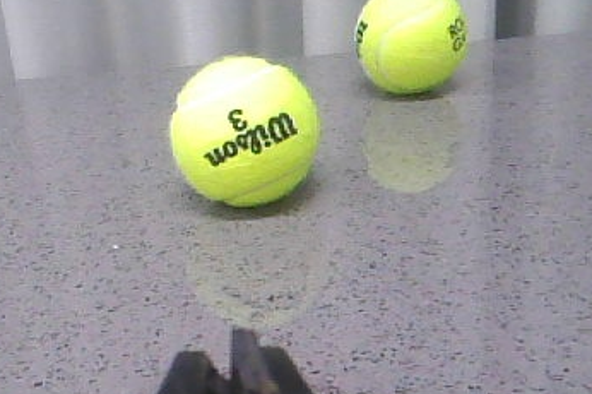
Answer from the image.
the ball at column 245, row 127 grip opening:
7 centimetres
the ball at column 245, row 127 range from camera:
36 centimetres
